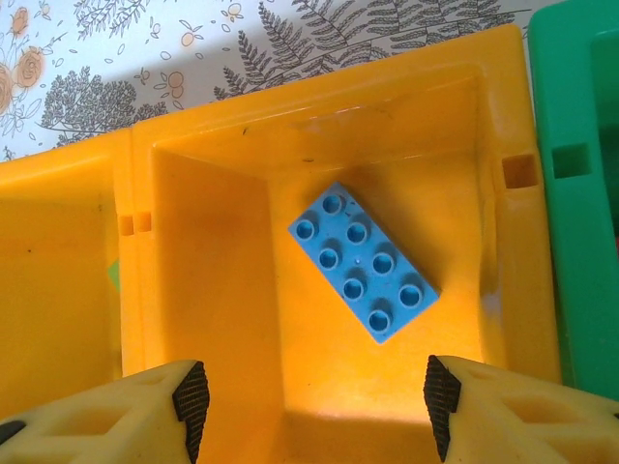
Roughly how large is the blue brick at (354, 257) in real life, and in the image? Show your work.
Real span ≈ 6.3 cm
Endpoints: (310, 207), (410, 321)
Span in the image = √((410 - 310)² + (321 - 207)²) = 152 px
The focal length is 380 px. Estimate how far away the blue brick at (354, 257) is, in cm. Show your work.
Distance = focal length × real span / span in the image = 380 × 6.3 / 152 = 15.8 cm
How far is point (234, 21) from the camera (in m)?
0.207
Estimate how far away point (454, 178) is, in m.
0.160
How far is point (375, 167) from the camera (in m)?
0.172
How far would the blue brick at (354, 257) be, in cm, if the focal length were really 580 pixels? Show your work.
Distance = focal length × real span / span in the image = 580 × 6.3 / 152 = 24.0 cm
